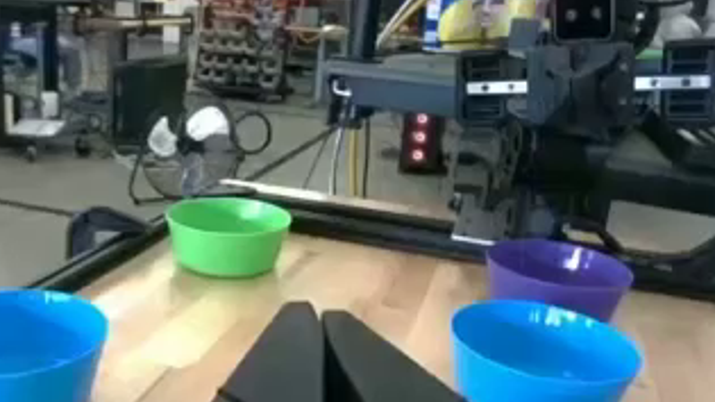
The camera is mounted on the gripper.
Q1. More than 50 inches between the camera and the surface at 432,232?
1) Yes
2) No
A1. 2

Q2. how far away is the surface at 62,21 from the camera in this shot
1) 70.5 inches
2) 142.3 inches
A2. 2

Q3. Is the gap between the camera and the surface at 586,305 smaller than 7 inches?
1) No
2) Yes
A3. 1

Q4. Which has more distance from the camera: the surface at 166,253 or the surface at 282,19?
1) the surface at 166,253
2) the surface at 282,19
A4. 2

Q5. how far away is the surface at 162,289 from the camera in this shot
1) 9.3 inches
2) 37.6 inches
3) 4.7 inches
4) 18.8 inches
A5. 4

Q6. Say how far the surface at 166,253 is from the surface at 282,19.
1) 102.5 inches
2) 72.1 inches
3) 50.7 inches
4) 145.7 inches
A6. 4

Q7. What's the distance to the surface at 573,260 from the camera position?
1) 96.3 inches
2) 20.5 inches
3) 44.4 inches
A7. 2

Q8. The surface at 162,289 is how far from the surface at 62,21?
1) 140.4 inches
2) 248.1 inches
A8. 1

